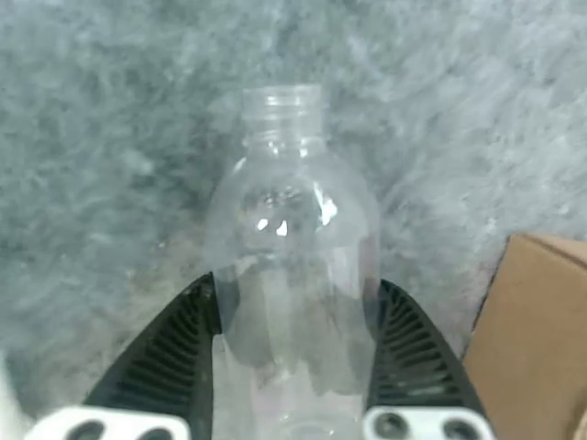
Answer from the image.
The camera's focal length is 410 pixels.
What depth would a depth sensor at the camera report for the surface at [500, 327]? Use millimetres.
139
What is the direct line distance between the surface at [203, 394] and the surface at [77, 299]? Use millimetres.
55
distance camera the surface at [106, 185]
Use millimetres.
114
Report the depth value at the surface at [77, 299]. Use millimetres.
122
